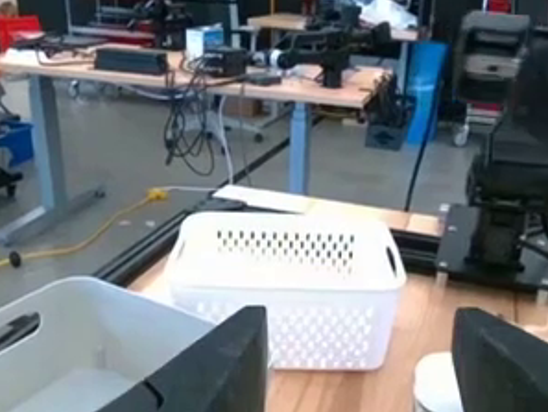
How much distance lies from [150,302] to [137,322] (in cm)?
2.5

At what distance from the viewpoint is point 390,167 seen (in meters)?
3.63

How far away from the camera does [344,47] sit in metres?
2.09

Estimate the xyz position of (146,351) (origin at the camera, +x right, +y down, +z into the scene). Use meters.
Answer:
(-0.098, 0.112, 0.461)

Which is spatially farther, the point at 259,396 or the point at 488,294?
the point at 488,294

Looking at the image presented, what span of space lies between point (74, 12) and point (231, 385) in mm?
5741

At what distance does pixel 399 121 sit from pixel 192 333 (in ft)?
6.25

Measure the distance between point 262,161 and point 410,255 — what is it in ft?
10.23

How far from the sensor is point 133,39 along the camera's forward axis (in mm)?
2795

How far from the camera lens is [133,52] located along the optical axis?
2.25 m

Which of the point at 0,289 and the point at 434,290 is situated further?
the point at 0,289

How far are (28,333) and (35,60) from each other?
6.904 ft

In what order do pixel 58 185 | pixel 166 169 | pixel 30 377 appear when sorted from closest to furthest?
pixel 30 377 < pixel 58 185 < pixel 166 169

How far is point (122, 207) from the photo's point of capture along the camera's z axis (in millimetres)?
3107

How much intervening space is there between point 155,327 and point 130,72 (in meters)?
1.88

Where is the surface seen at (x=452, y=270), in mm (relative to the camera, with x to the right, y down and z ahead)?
(195, 70, 637)

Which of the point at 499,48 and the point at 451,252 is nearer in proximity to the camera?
the point at 499,48

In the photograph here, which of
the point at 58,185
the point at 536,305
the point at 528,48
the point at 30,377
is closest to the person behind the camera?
the point at 528,48

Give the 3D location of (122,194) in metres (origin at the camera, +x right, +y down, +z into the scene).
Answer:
(-0.808, -0.056, 3.268)

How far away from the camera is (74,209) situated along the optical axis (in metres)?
3.05

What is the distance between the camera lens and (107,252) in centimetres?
264.2

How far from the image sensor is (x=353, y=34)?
211.1cm

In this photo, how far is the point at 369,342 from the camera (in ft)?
1.59
